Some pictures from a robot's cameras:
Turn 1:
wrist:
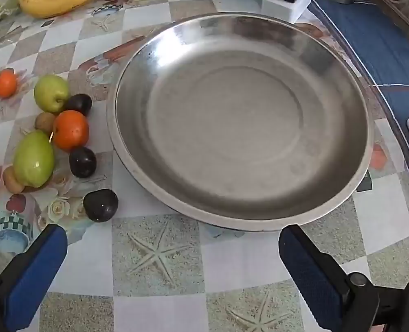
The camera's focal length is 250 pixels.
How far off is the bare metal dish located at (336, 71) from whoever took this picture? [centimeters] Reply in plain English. The bare metal dish located at (336, 71) sits 21.7 cm from the camera.
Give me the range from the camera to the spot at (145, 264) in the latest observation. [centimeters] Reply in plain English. The scene depth at the spot at (145, 264) in the latest observation is 16.7 cm.
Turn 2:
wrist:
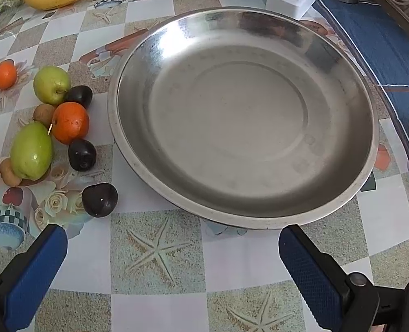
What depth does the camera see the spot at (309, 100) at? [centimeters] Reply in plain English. The scene depth at the spot at (309, 100) is 22.3 cm.
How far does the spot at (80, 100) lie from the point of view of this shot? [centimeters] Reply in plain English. Relative to the camera, the spot at (80, 100) sits at a depth of 20.1 cm.
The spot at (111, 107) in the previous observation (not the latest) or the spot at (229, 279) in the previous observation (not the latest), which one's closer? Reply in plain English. Out of the spot at (229, 279) in the previous observation (not the latest) and the spot at (111, 107) in the previous observation (not the latest), closest to the camera is the spot at (229, 279) in the previous observation (not the latest).
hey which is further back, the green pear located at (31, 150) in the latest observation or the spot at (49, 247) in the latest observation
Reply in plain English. Between the green pear located at (31, 150) in the latest observation and the spot at (49, 247) in the latest observation, the one lying at greater depth is the green pear located at (31, 150) in the latest observation.
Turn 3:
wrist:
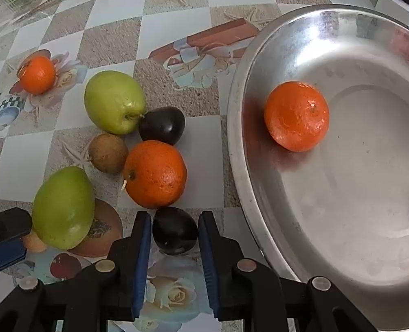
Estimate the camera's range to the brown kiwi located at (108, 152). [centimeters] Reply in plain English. The brown kiwi located at (108, 152) is at a depth of 13.9 cm.
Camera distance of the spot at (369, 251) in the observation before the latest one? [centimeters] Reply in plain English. Seen from the camera, the spot at (369, 251) in the observation before the latest one lies at a depth of 16.3 cm.
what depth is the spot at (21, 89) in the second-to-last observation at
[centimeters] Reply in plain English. The camera sees the spot at (21, 89) in the second-to-last observation at a depth of 23.4 cm.
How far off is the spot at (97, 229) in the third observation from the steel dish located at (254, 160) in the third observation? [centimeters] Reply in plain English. Measured in 3D, the distance from the steel dish located at (254, 160) in the third observation to the spot at (97, 229) in the third observation is 10.4 cm.
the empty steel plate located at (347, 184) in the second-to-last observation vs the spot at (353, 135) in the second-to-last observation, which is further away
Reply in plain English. Of the empty steel plate located at (347, 184) in the second-to-last observation and the spot at (353, 135) in the second-to-last observation, the more remote from the camera is the spot at (353, 135) in the second-to-last observation.
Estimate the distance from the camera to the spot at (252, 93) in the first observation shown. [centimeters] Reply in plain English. The depth of the spot at (252, 93) in the first observation shown is 23.3 cm.
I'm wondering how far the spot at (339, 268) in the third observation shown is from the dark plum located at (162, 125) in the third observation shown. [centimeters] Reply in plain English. Going straight from the dark plum located at (162, 125) in the third observation shown to the spot at (339, 268) in the third observation shown covers 13.4 cm.
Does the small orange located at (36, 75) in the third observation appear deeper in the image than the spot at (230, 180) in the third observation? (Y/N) Y.
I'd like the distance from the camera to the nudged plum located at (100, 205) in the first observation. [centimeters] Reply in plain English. From where the picture was taken, the nudged plum located at (100, 205) in the first observation is about 16.7 cm away.
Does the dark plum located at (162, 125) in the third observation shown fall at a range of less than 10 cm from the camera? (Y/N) N.
